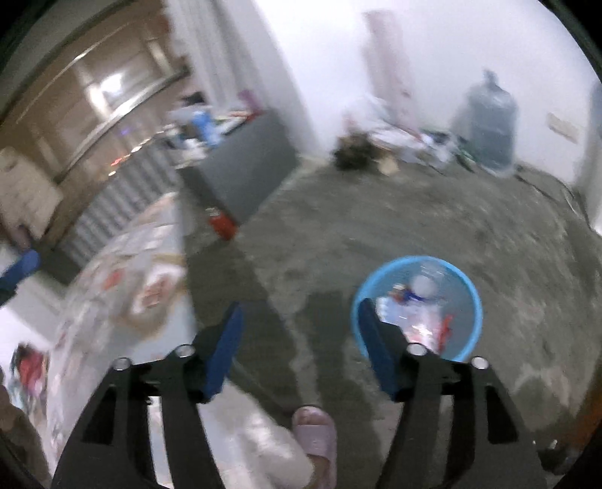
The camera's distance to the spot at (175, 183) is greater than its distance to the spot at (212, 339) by 80.9 inches.
